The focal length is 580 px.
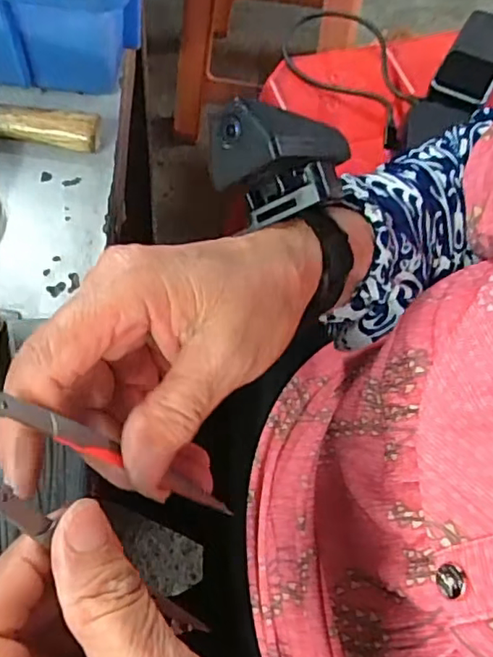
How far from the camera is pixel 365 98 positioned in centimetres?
61.6

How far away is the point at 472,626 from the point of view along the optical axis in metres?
0.199

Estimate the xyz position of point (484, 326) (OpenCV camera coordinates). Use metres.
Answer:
(0.096, 0.000, 0.243)

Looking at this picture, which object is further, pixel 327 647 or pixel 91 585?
pixel 327 647

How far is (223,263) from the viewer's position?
20.3cm

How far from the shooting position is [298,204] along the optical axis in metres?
0.244

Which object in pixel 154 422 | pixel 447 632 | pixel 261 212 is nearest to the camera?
pixel 154 422

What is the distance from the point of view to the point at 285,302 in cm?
21.4

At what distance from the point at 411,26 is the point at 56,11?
1455 millimetres

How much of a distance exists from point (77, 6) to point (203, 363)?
24.2 centimetres

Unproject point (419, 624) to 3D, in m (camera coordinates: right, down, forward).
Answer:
(0.069, 0.119, 0.223)

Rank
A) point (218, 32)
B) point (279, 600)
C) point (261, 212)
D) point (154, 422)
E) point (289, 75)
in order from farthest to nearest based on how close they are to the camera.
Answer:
point (218, 32) > point (289, 75) > point (279, 600) > point (261, 212) > point (154, 422)

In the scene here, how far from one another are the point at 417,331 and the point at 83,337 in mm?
169

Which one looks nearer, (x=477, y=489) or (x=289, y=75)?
(x=477, y=489)

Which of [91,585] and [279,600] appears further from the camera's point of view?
[279,600]

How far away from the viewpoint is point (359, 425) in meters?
0.301

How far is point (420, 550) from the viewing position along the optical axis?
226 millimetres

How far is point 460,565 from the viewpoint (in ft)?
0.681

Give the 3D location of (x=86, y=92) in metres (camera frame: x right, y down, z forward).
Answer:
(-0.106, -0.152, 0.393)

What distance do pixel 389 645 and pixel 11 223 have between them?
0.294 m

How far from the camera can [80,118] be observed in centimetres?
35.5

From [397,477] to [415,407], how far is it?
0.104 ft

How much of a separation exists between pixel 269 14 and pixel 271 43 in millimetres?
63
